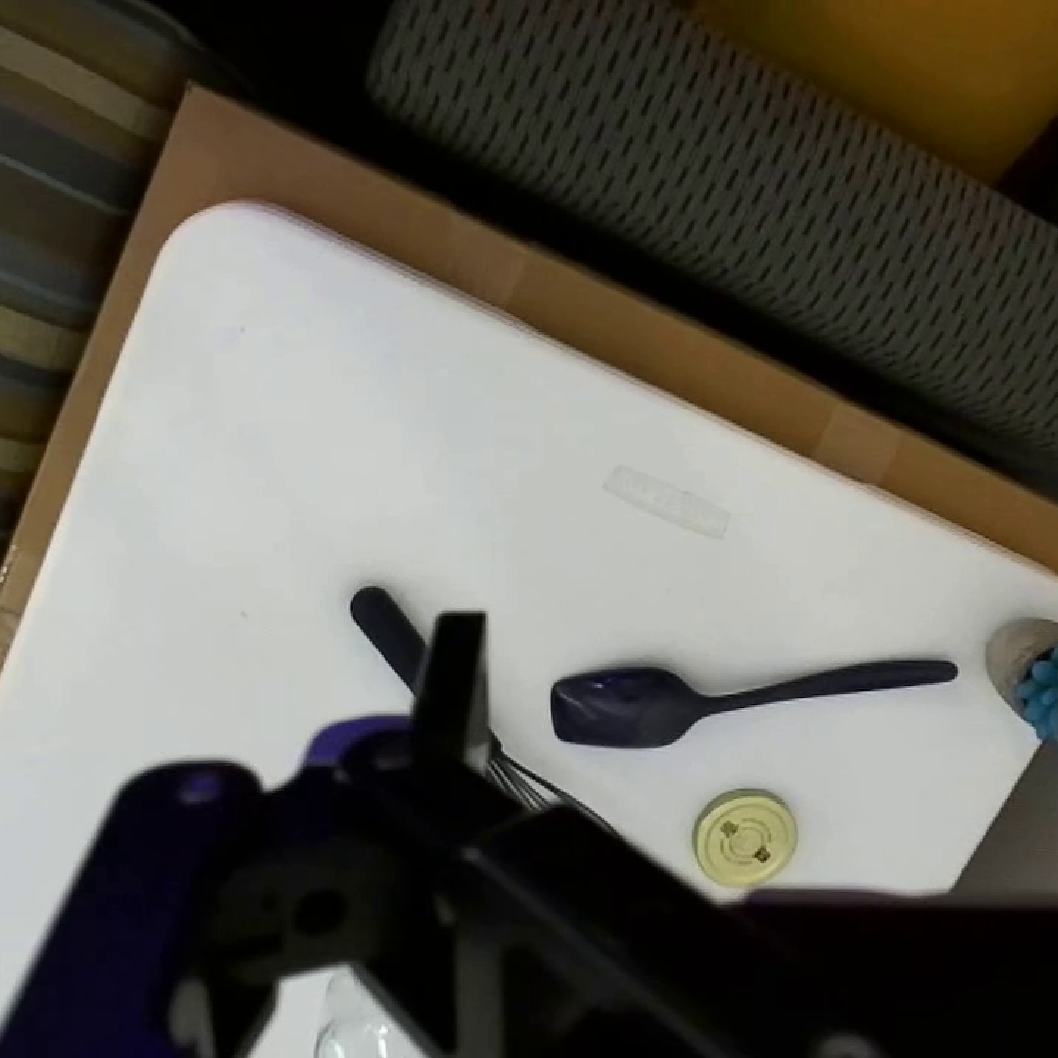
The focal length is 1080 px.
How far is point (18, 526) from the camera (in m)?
0.609
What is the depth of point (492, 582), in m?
0.620
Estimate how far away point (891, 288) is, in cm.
66.7
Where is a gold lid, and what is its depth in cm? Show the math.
Position in the image: (748, 828)
Endpoints: (694, 838), (795, 838)
Apparent size = 795 - 694 = 101 px
Actual size ≈ 6.6 cm
Depth = focal length × actual size / apparent size = 1080 × 6.6 / 101 = 70.6 cm
